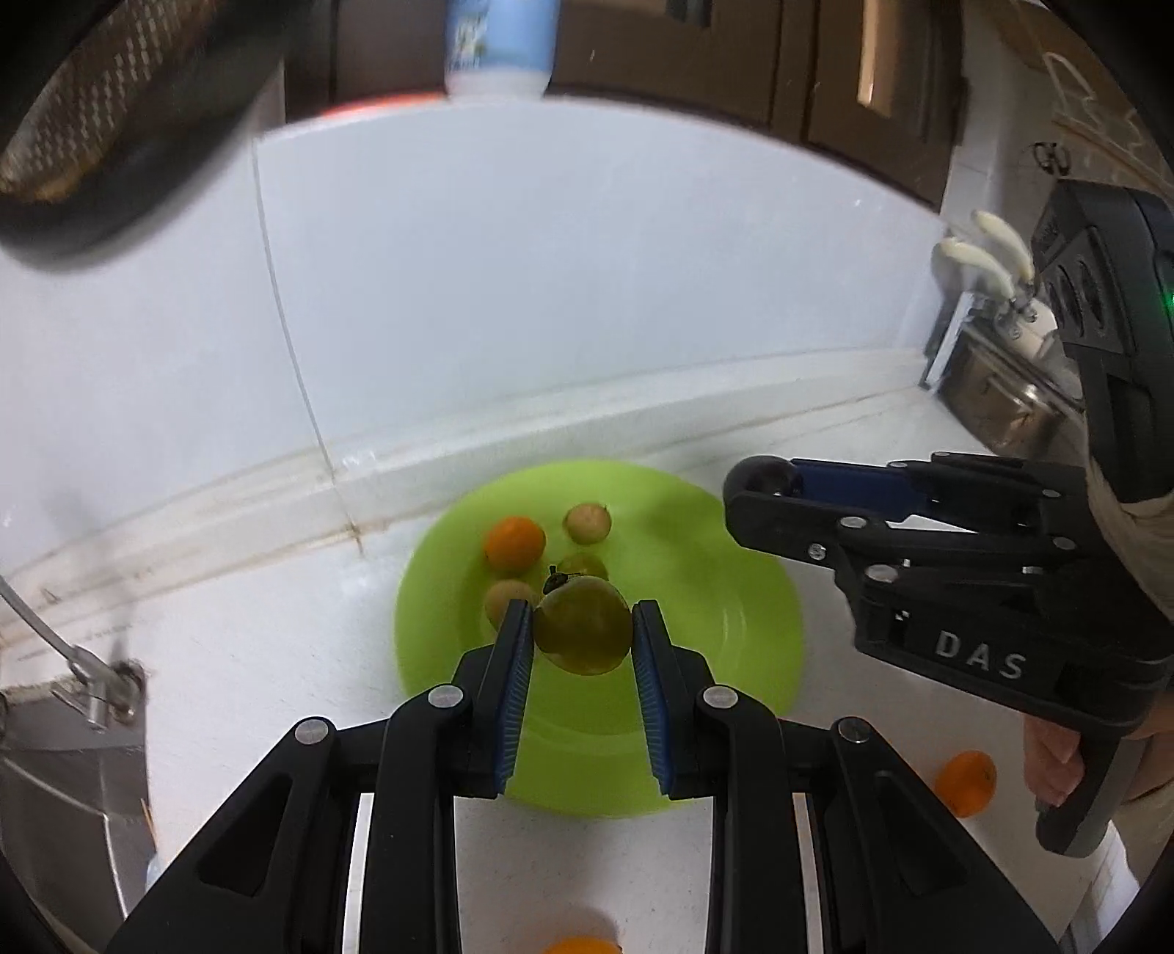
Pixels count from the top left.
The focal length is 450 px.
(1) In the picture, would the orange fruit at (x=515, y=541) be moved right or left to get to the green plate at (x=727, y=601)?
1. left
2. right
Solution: 2
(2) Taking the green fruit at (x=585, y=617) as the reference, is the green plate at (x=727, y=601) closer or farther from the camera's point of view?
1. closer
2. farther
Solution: 2
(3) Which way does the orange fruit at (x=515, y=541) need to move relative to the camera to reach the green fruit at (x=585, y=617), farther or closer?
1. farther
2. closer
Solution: 2
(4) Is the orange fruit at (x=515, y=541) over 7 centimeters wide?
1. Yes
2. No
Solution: 2
